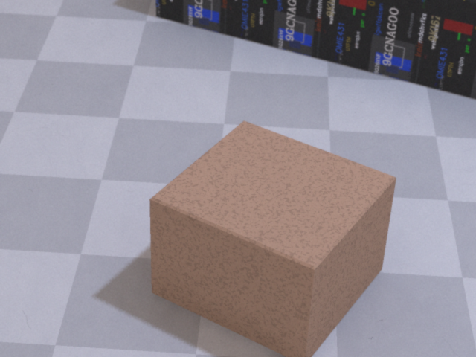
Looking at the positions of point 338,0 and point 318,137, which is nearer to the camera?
point 318,137

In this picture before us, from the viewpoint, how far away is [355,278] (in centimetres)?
37.0

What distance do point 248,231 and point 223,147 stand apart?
51mm

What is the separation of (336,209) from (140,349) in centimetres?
8.5

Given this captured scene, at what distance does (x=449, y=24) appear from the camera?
0.488 metres

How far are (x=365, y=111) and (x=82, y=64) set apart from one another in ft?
0.482

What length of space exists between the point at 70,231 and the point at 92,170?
0.140 ft

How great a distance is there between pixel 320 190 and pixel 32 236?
0.123 metres

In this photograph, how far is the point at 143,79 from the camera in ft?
1.668

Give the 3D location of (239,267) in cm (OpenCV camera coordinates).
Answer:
(0.1, 3.0, 34.6)

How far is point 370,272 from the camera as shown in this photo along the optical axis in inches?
15.07

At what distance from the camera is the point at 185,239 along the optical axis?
0.354m

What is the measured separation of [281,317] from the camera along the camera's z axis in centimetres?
34.7

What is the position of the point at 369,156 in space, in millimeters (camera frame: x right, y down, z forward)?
(60, -10, 460)

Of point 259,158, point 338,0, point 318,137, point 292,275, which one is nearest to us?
point 292,275

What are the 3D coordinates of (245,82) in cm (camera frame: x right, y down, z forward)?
(0.4, -4.9, 51.0)

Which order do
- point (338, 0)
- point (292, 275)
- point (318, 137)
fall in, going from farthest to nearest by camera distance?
point (338, 0)
point (318, 137)
point (292, 275)

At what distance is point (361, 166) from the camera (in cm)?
37.4

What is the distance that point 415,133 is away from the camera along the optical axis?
47.7cm

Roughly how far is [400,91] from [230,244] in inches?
7.74

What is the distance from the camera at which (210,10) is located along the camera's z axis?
54.5 cm

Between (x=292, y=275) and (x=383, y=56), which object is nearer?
(x=292, y=275)
